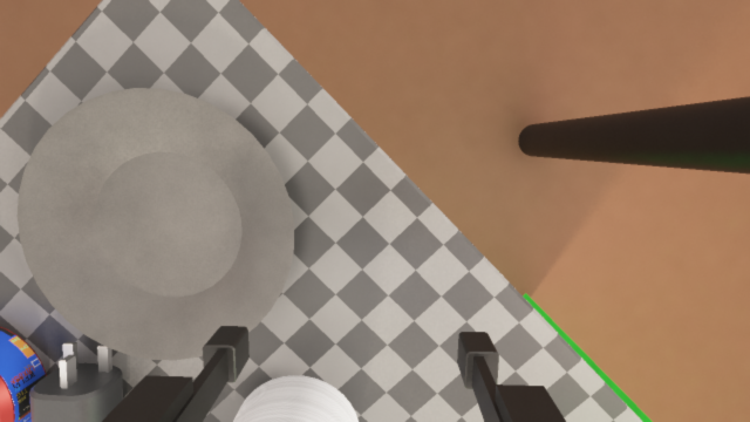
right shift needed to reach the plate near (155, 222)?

no

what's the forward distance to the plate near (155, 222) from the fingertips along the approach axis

Around 10.5 centimeters to go.

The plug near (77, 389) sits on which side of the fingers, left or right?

The answer is left.

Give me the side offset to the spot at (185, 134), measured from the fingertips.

I'd say 10.4 centimeters to the left.

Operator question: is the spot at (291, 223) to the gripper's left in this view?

yes

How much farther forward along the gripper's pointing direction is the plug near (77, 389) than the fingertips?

About 7.5 centimeters.

